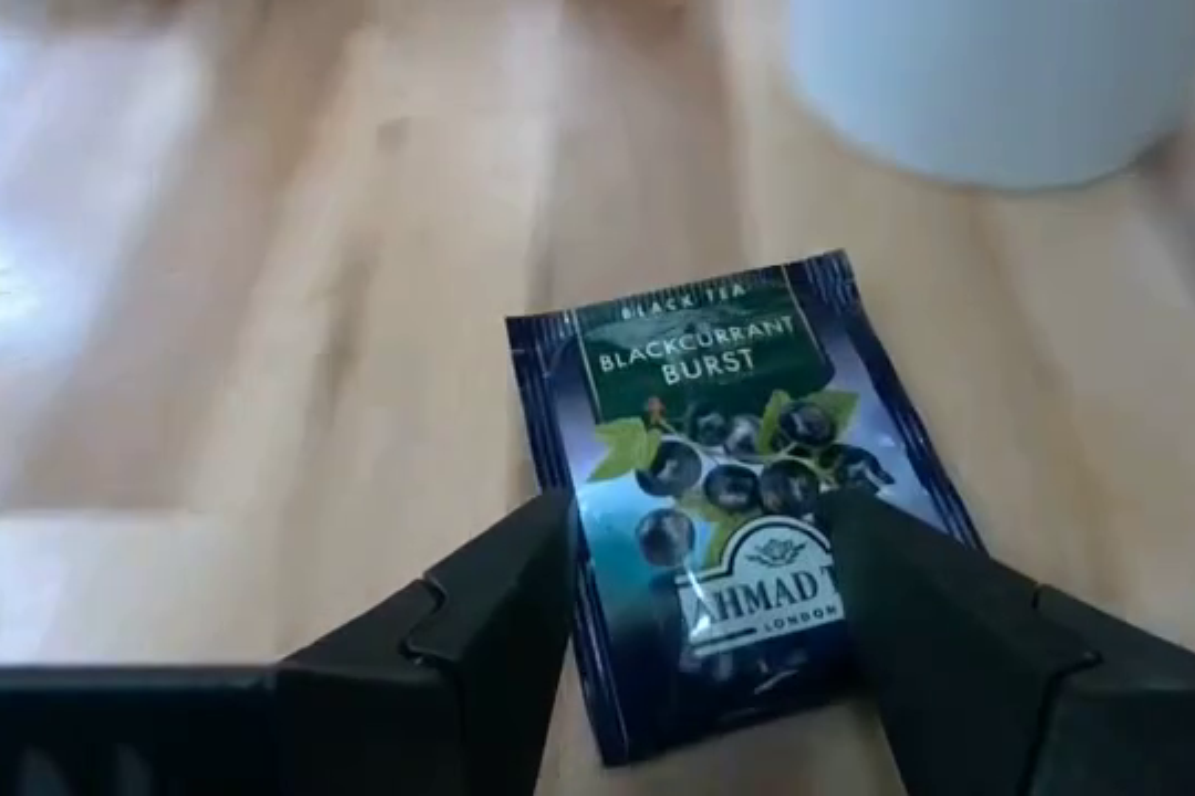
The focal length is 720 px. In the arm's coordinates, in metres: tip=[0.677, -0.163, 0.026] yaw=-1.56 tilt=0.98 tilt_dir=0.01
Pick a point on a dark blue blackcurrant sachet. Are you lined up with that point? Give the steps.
Dark blue blackcurrant sachet: pixel (740, 478)
Where the gripper would land if it went straight down: (719, 529)
Gap right in the image: about 0.003 m
Gap up in the image: about 0.003 m
Image right, in the arm's axes = (cos(yaw), sin(yaw)) = (cos(-1.56), sin(-1.56)) = (0.011, -1.000)
Image up, in the arm's axes = (-sin(yaw), cos(yaw)) = (1.000, 0.011)
Move = gap right * image right + gap up * image up = 0.003 * (0.011, -1.000) + 0.003 * (1.000, 0.011) = (0.003, -0.003) m
Goal = tip + move = (0.677, -0.163) + (0.003, -0.003) = (0.680, -0.166) m
Length of the move = sqrt(0.003^2 + (-0.003)^2) = 0.004 m
Lined up (within 0.02 m)? 0.004 < 0.02, so yes
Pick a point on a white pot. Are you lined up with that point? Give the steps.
White pot: pixel (1003, 80)
Where the gripper would land if it went straight down: (719, 529)
Gap right in the image: about 0.053 m
Gap up in the image: about 0.069 m
Image right, in the arm's axes = (cos(yaw), sin(yaw)) = (cos(-1.56), sin(-1.56)) = (0.011, -1.000)
Image up, in the arm's axes = (-sin(yaw), cos(yaw)) = (1.000, 0.011)
Move = gap right * image right + gap up * image up = 0.053 * (0.011, -1.000) + 0.069 * (1.000, 0.011) = (0.070, -0.052) m
Goal = tip + move = (0.677, -0.163) + (0.070, -0.052) = (0.747, -0.215) m
Length of the move = sqrt(0.070^2 + (-0.052)^2) = 0.087 m
Lined up (within 0.02 m)? 0.087 >= 0.02, so no
